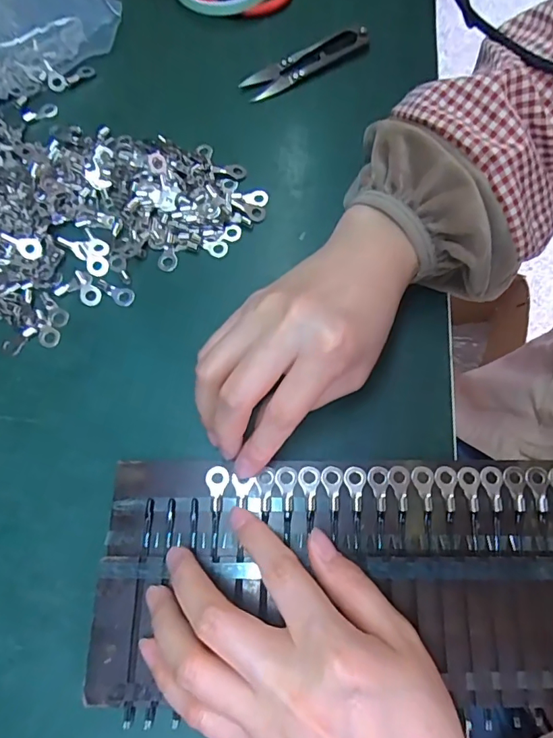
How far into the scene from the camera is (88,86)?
372mm

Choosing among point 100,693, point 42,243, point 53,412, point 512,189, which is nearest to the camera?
point 100,693

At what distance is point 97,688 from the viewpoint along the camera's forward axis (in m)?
0.223

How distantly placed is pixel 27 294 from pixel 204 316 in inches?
4.19

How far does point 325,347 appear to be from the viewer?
8.55 inches

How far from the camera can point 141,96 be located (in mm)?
372

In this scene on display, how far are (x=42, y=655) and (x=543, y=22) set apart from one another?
1.414ft

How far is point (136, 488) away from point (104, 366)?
0.248 feet

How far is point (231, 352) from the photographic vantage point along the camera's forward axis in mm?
233

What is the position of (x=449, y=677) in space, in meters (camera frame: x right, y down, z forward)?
(0.080, 0.143, 0.214)

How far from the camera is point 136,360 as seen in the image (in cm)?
29.1

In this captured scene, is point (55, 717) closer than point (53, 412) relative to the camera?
Yes

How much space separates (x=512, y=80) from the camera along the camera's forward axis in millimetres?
261

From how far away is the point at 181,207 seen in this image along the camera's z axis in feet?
1.055

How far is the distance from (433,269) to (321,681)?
0.210 meters

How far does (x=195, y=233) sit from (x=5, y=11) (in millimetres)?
236

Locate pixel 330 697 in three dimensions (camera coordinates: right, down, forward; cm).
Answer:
(2.1, 12.4, 17.6)

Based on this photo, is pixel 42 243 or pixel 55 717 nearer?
pixel 55 717

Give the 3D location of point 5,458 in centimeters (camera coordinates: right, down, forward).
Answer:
(-14.8, 5.0, 27.7)

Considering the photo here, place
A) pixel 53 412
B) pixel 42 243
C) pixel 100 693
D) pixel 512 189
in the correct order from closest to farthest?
1. pixel 100 693
2. pixel 512 189
3. pixel 53 412
4. pixel 42 243

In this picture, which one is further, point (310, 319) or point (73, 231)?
point (73, 231)

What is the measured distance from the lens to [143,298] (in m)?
0.309

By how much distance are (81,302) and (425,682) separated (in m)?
0.271
